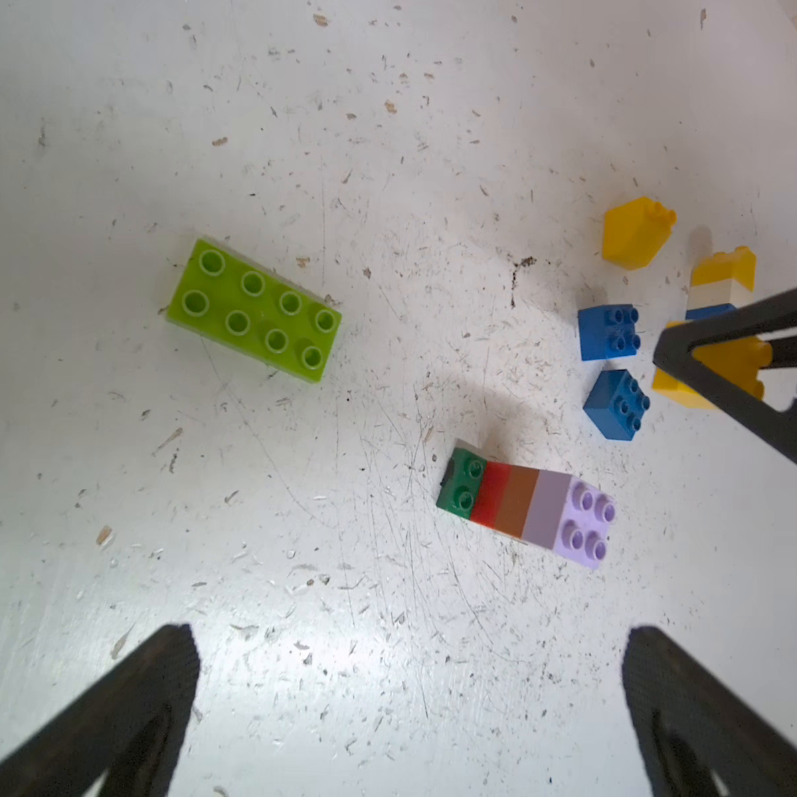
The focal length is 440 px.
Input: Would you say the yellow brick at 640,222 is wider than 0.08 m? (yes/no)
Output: No.
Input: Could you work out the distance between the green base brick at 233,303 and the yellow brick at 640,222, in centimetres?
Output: About 25.3 cm.
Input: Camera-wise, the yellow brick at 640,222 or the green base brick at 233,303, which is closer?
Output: The green base brick.
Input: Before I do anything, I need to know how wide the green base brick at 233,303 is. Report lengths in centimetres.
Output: About 3.2 cm.
